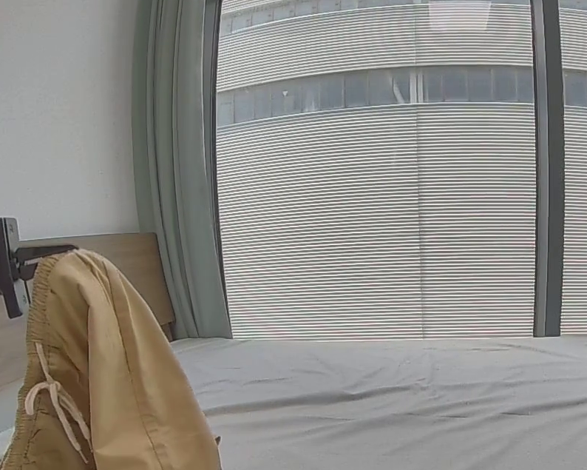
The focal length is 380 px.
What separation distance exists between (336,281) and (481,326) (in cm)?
63.4

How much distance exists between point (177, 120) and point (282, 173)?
49.3cm

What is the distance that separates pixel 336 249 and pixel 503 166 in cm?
75.8

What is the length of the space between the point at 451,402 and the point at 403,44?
4.663 feet

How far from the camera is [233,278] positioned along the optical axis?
5.836 feet

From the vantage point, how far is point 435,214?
148.1 cm

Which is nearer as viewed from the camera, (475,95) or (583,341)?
(583,341)

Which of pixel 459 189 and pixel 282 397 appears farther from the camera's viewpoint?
pixel 459 189

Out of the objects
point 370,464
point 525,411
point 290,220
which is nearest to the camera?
point 370,464

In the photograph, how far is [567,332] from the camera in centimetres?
116.5

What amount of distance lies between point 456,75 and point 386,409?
52.17 inches

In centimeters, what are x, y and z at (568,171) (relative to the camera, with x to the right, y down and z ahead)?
(97.5, -29.4, 120.2)

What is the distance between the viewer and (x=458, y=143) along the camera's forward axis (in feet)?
4.775

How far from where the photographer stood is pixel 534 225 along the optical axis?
4.339ft

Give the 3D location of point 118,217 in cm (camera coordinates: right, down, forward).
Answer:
(-74.6, -9.4, 171.4)

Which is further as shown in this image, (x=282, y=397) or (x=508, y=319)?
(x=508, y=319)

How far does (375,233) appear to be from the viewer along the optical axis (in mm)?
1565

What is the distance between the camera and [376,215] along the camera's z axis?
1566 millimetres

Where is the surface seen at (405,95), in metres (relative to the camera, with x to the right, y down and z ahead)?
(0.417, -0.577, 1.538)

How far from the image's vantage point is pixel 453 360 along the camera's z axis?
1.047m

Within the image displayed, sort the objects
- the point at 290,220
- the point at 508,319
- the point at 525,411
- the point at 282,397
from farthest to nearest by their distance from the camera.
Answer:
the point at 290,220 > the point at 508,319 > the point at 282,397 > the point at 525,411

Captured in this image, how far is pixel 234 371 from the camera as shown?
1.214m

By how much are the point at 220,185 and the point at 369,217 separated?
690mm
